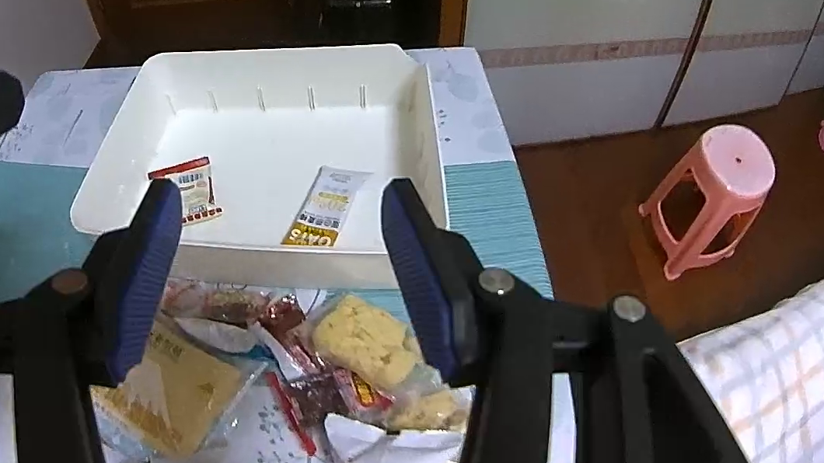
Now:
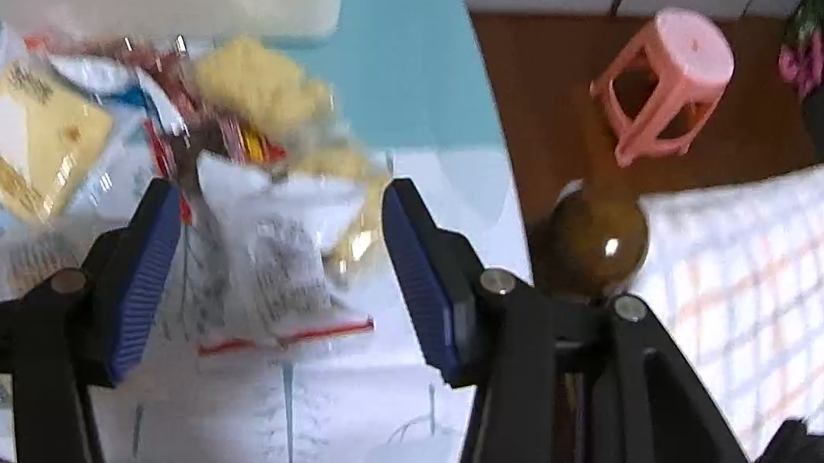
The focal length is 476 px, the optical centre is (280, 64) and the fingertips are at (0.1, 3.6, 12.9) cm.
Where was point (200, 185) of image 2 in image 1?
[328, 438]
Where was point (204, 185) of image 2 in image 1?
[332, 437]
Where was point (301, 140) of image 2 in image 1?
[406, 392]
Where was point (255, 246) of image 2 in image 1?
out of view
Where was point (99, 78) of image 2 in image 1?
[224, 339]
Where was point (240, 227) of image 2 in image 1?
out of view
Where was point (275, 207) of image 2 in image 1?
[392, 459]
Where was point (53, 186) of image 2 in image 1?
[191, 428]
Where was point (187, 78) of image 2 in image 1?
[302, 335]
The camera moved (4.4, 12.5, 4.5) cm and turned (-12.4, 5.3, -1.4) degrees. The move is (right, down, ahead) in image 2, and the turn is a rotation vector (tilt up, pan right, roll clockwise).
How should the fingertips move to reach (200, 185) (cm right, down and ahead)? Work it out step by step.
Same point in image 1: (328, 438)
Lens distortion: too large to triangulate
Depth ≈ 24.5 cm
Right of the camera ≈ -4.3 cm
Down from the camera ≈ 6.4 cm
From the fingertips = (right, down, depth) − fingertips = (-4.3, 6.4, 24.5) − (0.1, 3.6, 12.9) = (-4.4, 2.8, 11.6) cm
Between the fingers? no
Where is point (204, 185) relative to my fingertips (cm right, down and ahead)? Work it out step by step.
Same point in image 1: (332, 437)
Lens distortion: too large to triangulate
Depth ≈ 24.4 cm
Right of the camera ≈ -4.0 cm
Down from the camera ≈ 6.4 cm
From the fingertips = (right, down, depth) − fingertips = (-4.0, 6.4, 24.4) − (0.1, 3.6, 12.9) = (-4.1, 2.8, 11.5) cm
Between the fingers? no
